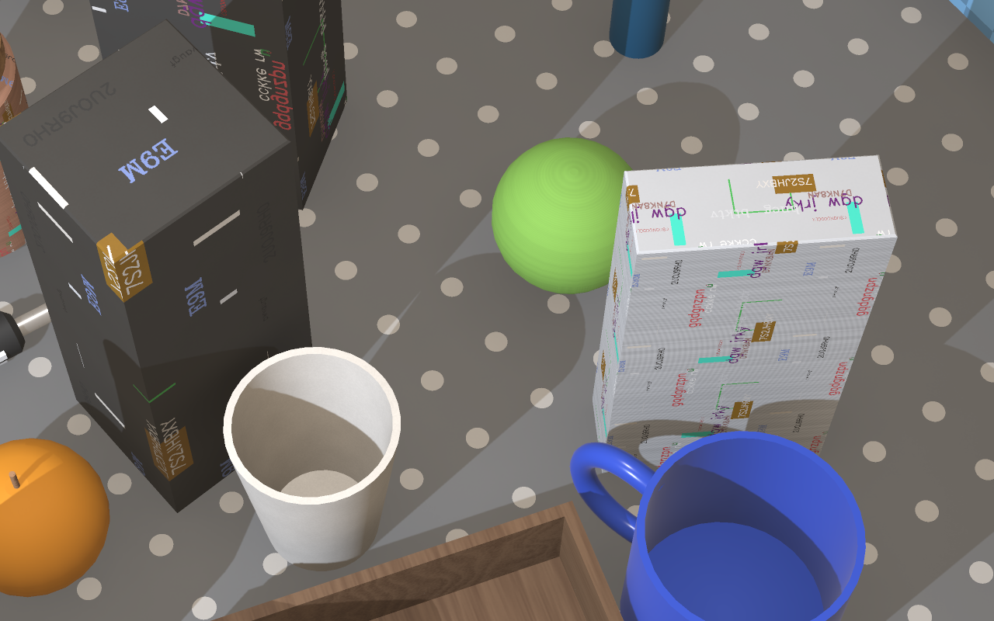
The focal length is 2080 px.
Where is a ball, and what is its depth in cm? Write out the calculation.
Location: (560, 214)
Edges: (540, 287), (573, 137)
Apparent size = sqrt((573 - 540)^2 + (287 - 137)^2) = 154 px
Actual size ≈ 6.5 cm
Depth = focal length * actual size / apparent size = 2080 * 6.5 / 154 = 87.8 cm
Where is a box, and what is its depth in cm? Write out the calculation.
Location: (738, 300)
Edges: (604, 322), (872, 305)
Apparent size = sqrt((872 - 604)^2 + (322 - 305)^2) = 269 px
Actual size ≈ 10.5 cm
Depth = focal length * actual size / apparent size = 2080 * 10.5 / 269 = 81.2 cm
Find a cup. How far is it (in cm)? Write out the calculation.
Location: (314, 451)
Edges: (223, 436), (390, 475)
Apparent size = sqrt((390 - 223)^2 + (475 - 436)^2) = 171 px
Actual size ≈ 6.4 cm
Depth = focal length * actual size / apparent size = 2080 * 6.4 / 171 = 77.8 cm
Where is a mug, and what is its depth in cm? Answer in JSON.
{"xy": [731, 530], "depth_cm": 84.7}
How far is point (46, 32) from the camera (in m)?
0.97
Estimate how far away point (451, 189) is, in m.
0.93
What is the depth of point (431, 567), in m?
0.80
